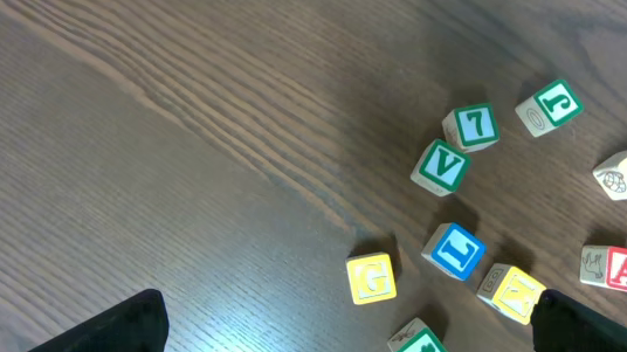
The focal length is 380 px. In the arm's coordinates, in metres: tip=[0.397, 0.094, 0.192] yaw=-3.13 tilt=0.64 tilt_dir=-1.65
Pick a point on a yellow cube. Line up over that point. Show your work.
Yellow cube: at (369, 267)
Where the gripper would land: (329, 268)
Gap right in the image ≈ 0.027 m
Gap up in the image ≈ 0.003 m
Image right, in the arm's axes = (cos(yaw), sin(yaw)) = (cos(-3.13), sin(-3.13)) = (-1.000, -0.012)
Image up, in the arm's axes = (-sin(yaw), cos(yaw)) = (0.012, -1.000)
Move = gap right × image right + gap up × image up = 0.027 × (-1.000, -0.012) + 0.003 × (0.012, -1.000) = (-0.027, -0.003) m
New position = tip + move = (0.397, 0.094) + (-0.027, -0.003) = (0.370, 0.091) m
Length of the move = √((-0.027)² + (-0.003)²) = 0.027 m
Lined up before the move (within 0.02 m)? 0.027 ≥ 0.02, so no
